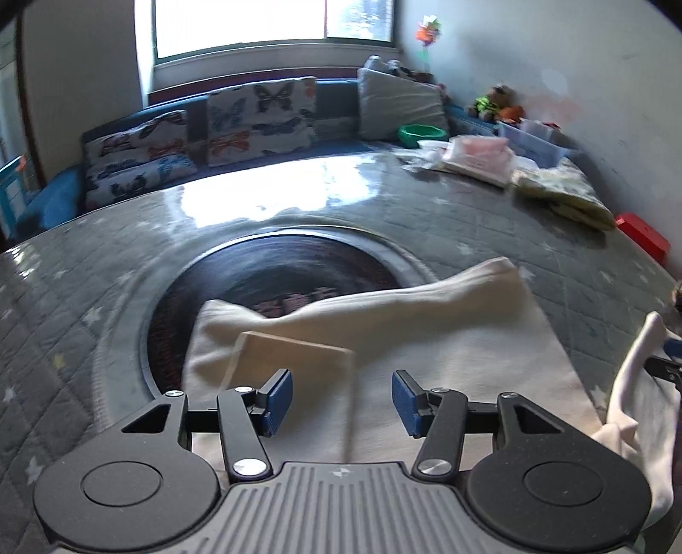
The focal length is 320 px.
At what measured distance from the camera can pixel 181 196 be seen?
1.316 feet

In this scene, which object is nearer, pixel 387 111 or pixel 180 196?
pixel 180 196

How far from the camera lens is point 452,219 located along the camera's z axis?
352 millimetres

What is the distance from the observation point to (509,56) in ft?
4.413

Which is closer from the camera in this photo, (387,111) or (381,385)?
(381,385)

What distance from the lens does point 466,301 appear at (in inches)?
9.03

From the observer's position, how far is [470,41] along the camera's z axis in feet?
5.085

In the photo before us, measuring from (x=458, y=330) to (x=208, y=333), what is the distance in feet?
0.594

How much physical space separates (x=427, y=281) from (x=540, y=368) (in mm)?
120

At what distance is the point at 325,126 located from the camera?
161.7cm

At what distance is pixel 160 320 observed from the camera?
231 mm

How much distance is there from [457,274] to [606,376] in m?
0.165

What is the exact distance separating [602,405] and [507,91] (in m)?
2.059

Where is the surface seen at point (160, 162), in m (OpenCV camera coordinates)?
(-0.890, -0.668, 1.250)

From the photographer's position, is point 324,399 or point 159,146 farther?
point 159,146

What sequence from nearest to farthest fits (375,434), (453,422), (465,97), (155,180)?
(453,422), (375,434), (155,180), (465,97)

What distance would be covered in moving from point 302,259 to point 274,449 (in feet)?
0.582

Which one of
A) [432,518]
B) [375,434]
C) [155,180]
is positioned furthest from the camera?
[155,180]

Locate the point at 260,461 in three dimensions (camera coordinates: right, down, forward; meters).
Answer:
(-0.019, 0.036, 0.063)

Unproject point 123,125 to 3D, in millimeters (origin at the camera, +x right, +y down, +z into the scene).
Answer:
(-1186, -944, 1206)

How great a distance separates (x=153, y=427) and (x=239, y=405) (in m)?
0.029

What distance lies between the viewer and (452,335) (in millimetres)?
221

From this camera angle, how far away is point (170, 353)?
0.683ft
